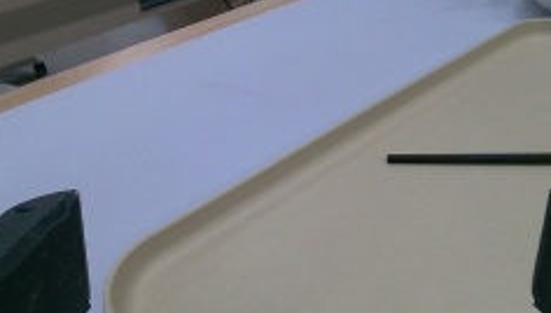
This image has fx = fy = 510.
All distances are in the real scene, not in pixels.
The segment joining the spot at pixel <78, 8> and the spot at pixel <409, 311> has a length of 138.6 centimeters.
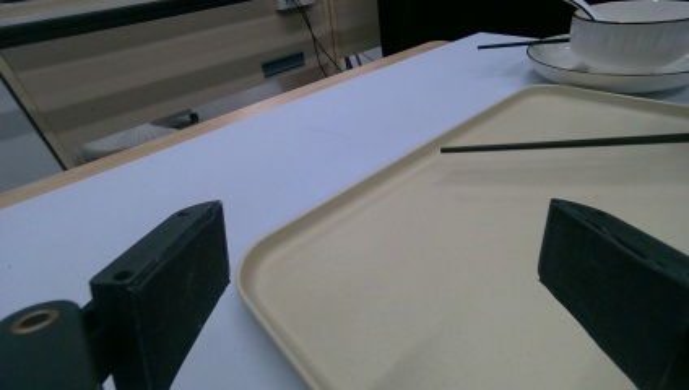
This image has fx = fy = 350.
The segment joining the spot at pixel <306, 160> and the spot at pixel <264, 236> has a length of 11.9 centimeters.
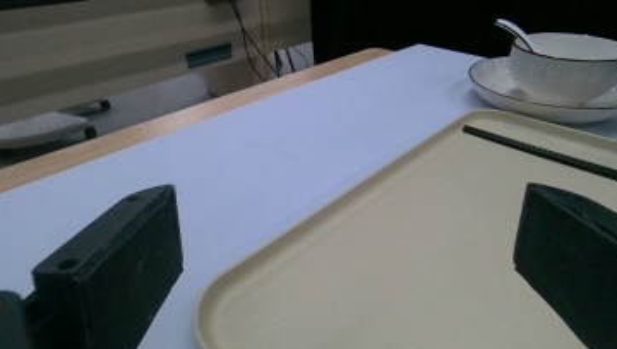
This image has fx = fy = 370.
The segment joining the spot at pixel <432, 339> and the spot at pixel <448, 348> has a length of 0.8 centimeters.
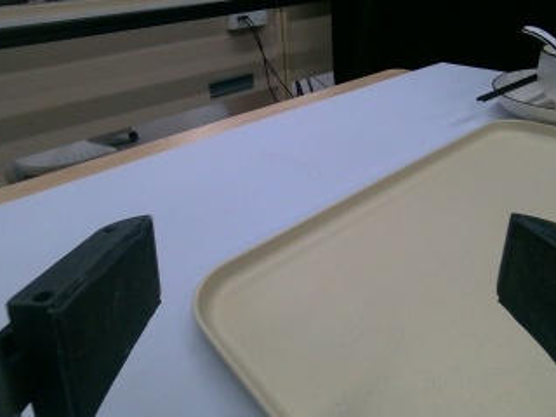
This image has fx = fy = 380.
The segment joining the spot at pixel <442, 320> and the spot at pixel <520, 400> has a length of 4.8 centimeters.
